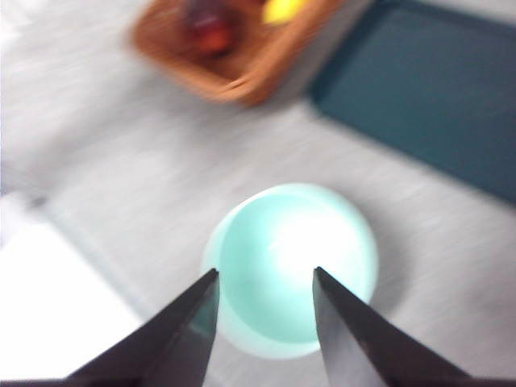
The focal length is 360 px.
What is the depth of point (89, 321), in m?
0.35
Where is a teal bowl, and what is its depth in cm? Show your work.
Pixel: (291, 267)
Edge pixels: (220, 332), (353, 205)
Size in the image = sqrt((353 - 220)^2 + (332 - 205)^2) = 184 px
Real size: about 15.7 cm
Distance = focal length * real size / size in the image = 360 * 15.7 / 184 = 30.7 cm
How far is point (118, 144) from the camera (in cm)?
43.1
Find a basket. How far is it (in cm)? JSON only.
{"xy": [233, 41], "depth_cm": 41.3}
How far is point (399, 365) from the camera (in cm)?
6.9
